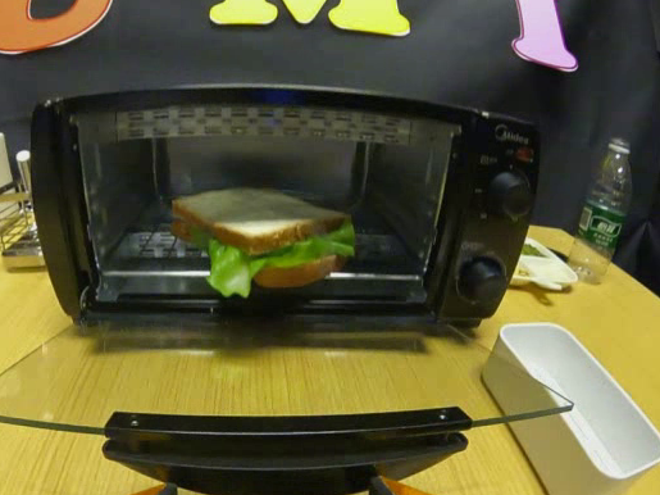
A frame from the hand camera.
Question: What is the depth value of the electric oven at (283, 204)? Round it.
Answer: 13 inches.

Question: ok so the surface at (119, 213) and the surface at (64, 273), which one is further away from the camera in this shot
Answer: The surface at (119, 213).

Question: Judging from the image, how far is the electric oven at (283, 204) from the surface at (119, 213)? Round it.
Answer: 6 inches.

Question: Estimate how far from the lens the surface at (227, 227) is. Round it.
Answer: 11 inches.

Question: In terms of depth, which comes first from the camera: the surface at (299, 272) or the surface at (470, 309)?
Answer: The surface at (299, 272).

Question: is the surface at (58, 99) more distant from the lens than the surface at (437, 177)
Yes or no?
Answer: No.

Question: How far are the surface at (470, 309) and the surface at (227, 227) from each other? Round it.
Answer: 8 inches.

